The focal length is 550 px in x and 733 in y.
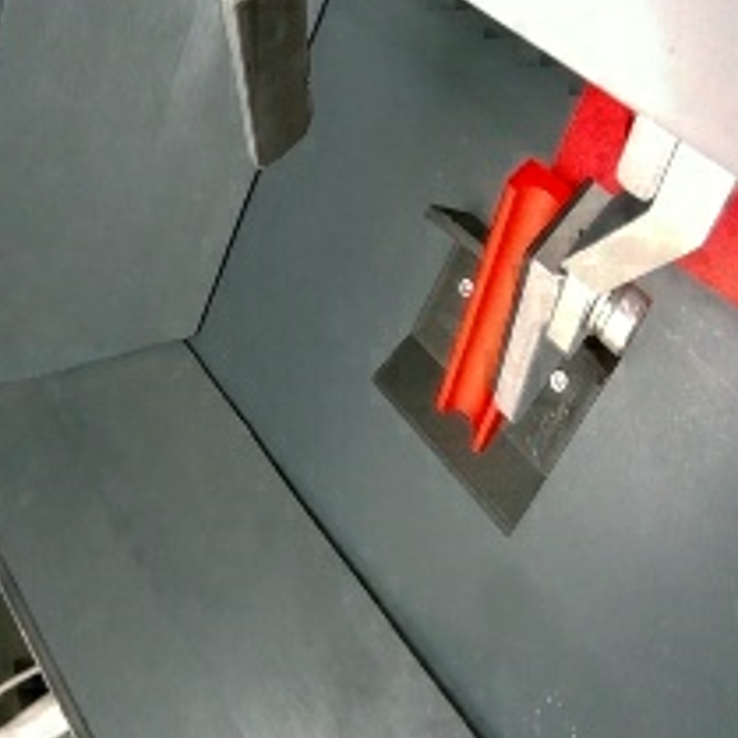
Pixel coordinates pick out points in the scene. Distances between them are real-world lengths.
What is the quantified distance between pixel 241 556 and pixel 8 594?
18.8 centimetres

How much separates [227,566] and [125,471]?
0.375ft

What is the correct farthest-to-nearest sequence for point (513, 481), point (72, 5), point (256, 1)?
point (72, 5)
point (513, 481)
point (256, 1)

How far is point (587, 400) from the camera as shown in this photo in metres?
0.347

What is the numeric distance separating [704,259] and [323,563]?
31.2 cm

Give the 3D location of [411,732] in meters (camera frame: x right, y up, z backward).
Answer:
(0.031, -0.198, -0.404)

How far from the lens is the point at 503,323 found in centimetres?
31.4

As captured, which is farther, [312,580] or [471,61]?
[312,580]

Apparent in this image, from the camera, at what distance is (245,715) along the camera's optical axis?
40.8 centimetres

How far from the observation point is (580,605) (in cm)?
36.9

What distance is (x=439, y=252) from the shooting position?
1.289 ft

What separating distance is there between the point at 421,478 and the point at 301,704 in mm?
154

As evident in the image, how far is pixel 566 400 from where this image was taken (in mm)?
354

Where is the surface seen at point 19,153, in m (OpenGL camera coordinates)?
(-0.276, 0.128, -0.424)

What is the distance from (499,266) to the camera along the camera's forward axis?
11.47 inches

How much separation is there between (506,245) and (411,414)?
0.125 meters

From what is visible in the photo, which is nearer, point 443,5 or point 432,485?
point 443,5

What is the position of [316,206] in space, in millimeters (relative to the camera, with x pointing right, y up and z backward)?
(-42, 98, -439)

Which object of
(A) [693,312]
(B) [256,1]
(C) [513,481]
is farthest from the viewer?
(C) [513,481]

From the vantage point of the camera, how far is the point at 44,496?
0.466 meters

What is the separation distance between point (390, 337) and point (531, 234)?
0.540 ft

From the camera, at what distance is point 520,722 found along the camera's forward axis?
1.303 feet

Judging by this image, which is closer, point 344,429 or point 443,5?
point 443,5
